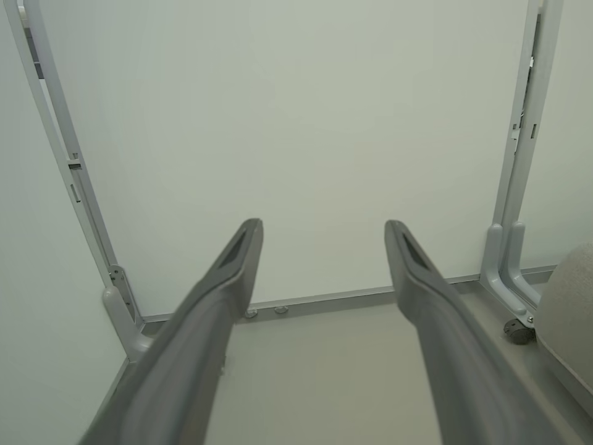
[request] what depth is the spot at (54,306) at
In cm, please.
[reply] 46.8 centimeters.
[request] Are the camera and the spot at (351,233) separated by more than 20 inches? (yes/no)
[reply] Yes.
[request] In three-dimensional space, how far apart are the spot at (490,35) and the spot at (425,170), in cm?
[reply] 29.5 centimeters.
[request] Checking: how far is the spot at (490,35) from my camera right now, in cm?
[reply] 56.3 centimeters.
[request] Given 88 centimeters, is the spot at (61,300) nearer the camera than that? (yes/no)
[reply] Yes.
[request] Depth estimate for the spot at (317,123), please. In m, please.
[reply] 0.610 meters.
